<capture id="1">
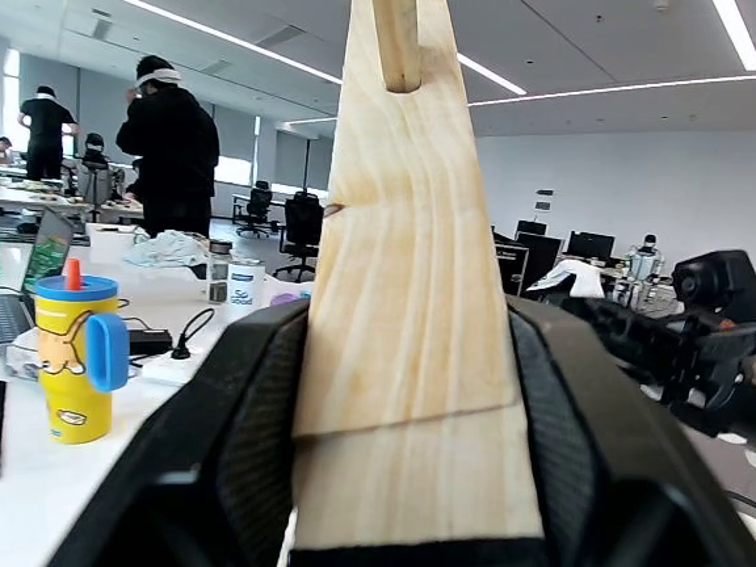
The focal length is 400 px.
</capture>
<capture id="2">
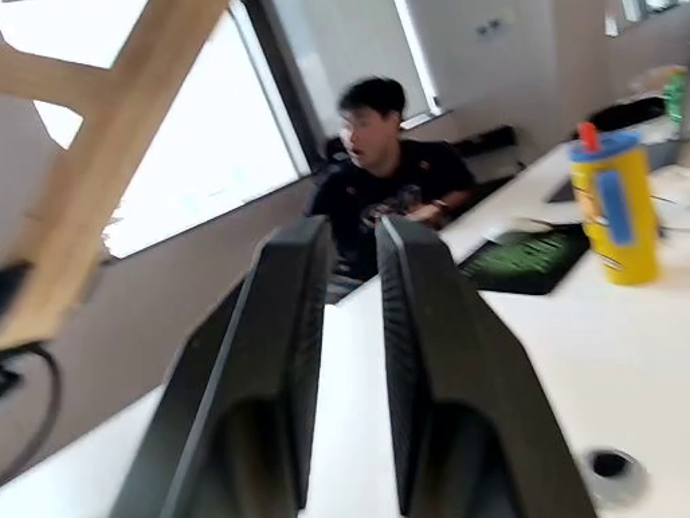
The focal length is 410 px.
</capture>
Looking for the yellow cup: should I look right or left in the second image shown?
right

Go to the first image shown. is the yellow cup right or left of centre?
left

